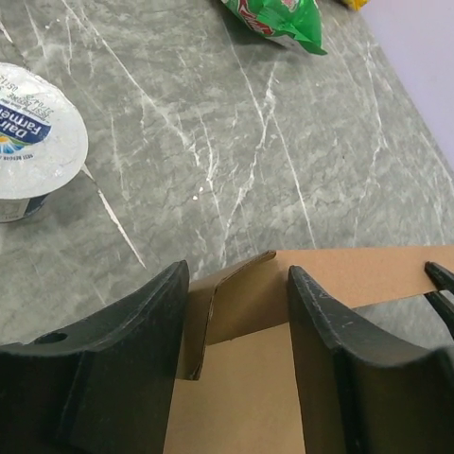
**Question:** Starting from the middle of the photo, should the arm slide left or right to avoid the yogurt cup?
**Answer:** right

**Question:** To keep a napkin apart from the yogurt cup, which side of the photo, right or left, should it be placed on?
**Answer:** right

